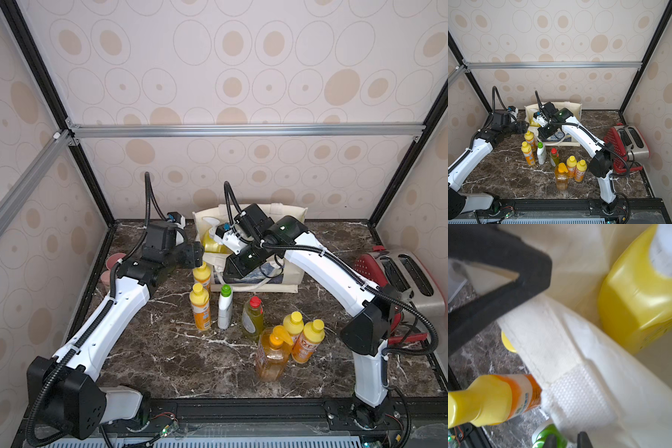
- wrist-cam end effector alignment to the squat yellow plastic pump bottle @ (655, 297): right by 2 inches, up by 3 inches
